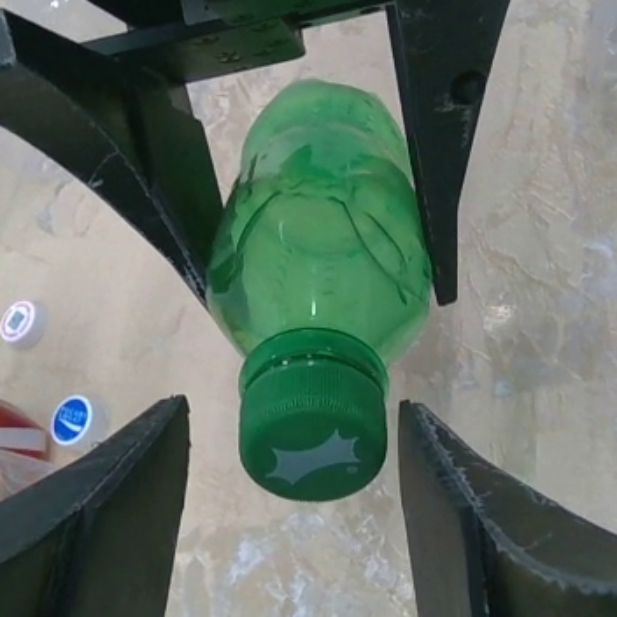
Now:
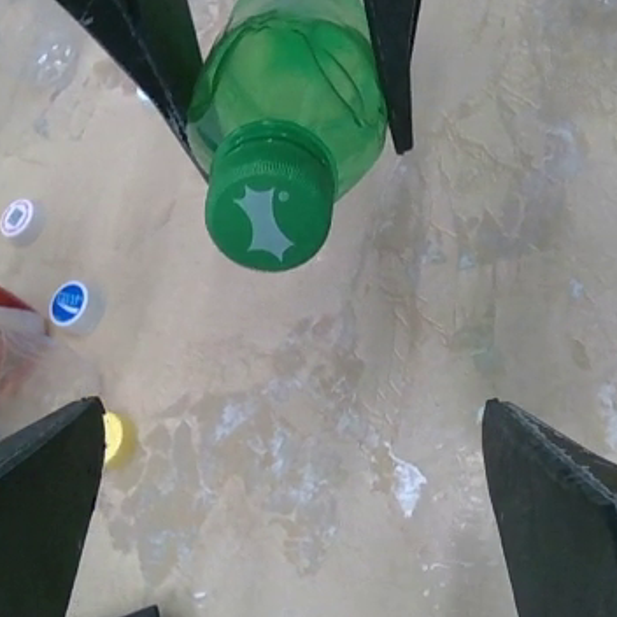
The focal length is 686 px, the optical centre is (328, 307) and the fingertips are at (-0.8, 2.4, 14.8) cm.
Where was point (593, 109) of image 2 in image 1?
out of view
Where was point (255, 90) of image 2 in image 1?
[290, 276]
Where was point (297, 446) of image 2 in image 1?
[320, 593]
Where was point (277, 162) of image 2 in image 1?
[324, 394]
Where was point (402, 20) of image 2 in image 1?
[452, 179]
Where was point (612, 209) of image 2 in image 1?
out of view
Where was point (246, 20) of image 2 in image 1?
[273, 176]
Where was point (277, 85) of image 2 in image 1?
[317, 272]
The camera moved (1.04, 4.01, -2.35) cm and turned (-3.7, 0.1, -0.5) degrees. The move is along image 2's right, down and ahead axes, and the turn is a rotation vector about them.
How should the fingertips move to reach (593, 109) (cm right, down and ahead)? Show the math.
Match in image 1: out of view, so can't triangulate
Depth by eye ~ 34.1 cm
Right of the camera = (x - centre x) * depth / focal length = (593 - 328) * 34.1 / 686 = 13.2 cm
Down from the camera = (y - centre y) * depth / focal length = (109 - 307) * 34.1 / 686 = -9.8 cm
From the fingertips = (right, down, depth) - fingertips = (13.2, -9.8, 34.1) - (-0.8, 2.4, 14.8) = (14.0, -12.2, 19.3) cm
Is that point where the fingertips would close? no
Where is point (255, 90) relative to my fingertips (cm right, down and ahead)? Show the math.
Match in image 1: (290, 276)
Lens distortion: small
With the camera's turn undone = (290, 276) rotated by (3.7, -0.1, 0.5) degrees = (289, 231)
Parallax in y = 231 - 90 = 141 px
Pixels from centre = 231 - 307 = -76 px
Depth = (focal length * move down - pixels from centre * move ahead) / parallax = (686 * 4.01 - (-76) * (-2.35)) / 141 = (2750.86 - 178.6) / 141 = 2572.26 / 141 = 18.2 cm
Right of the camera = (x - centre x) * depth / focal length = (255 - 328) * 18.2 / 686 = -1.9 cm
Down from the camera = (y - centre y) * depth / focal length = (90 - 307) * 18.2 / 686 = -5.8 cm
From the fingertips = (right, down, depth) - fingertips = (-1.9, -5.8, 18.2) - (-0.8, 2.4, 14.8) = (-1.1, -8.2, 3.4) cm
Is that point where the fingertips would close? no
